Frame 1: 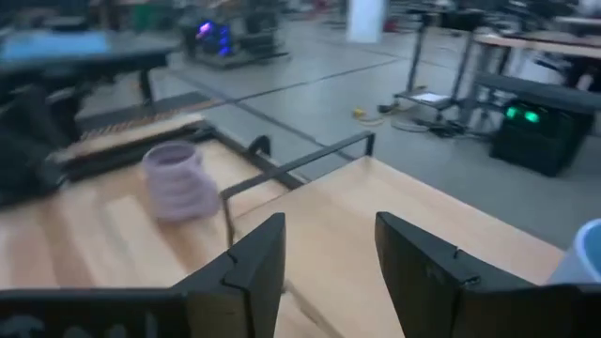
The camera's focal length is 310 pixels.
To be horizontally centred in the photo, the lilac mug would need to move right.
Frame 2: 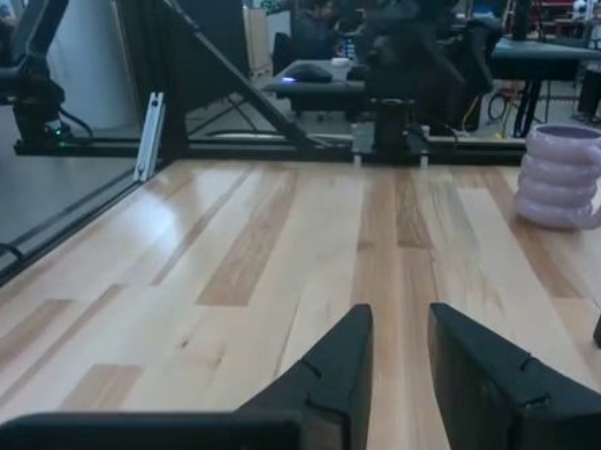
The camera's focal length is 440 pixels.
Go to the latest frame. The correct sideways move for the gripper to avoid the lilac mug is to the left.
